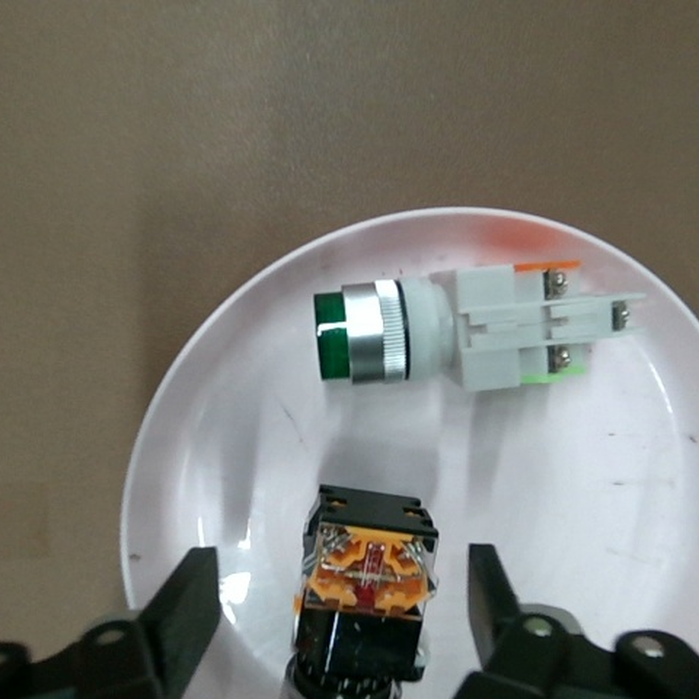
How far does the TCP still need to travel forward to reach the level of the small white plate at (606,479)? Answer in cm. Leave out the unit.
2.0

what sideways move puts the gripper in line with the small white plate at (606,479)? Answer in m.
right: 0.084

